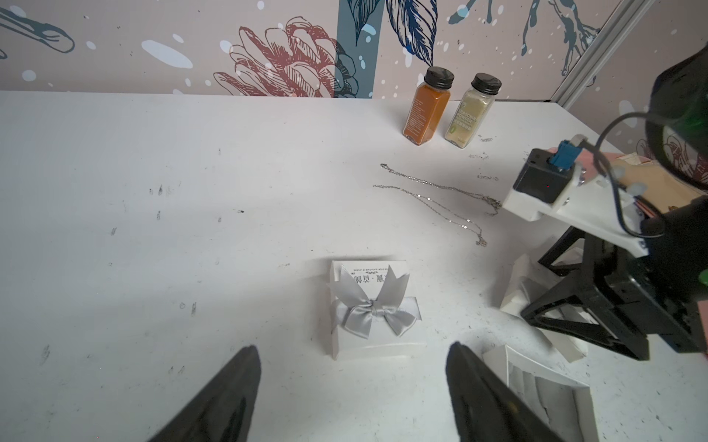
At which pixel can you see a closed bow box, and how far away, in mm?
(374, 311), 204 mm

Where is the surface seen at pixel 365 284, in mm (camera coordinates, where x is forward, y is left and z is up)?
(223, -12, -58)

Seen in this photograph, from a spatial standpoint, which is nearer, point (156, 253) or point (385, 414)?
point (385, 414)

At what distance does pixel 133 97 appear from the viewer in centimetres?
39.4

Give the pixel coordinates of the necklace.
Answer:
[427,201]

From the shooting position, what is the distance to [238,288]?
0.239 m

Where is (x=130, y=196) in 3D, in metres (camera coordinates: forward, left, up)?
(0.282, 0.253, 0.021)

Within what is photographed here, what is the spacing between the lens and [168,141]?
346mm

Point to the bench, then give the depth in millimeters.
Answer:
(153, 192), 291 millimeters

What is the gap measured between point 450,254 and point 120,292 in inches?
13.32

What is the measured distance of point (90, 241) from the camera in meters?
0.244

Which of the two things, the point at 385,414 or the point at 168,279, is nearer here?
the point at 385,414

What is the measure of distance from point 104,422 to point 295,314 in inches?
5.52

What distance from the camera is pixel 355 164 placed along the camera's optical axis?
38.0 centimetres

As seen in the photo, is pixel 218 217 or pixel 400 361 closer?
pixel 400 361

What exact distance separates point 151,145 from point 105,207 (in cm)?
10.5

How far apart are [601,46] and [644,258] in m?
0.720

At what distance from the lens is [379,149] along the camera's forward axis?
41.4cm

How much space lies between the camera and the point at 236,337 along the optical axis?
21.4 cm

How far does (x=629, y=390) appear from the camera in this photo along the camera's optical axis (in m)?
0.238
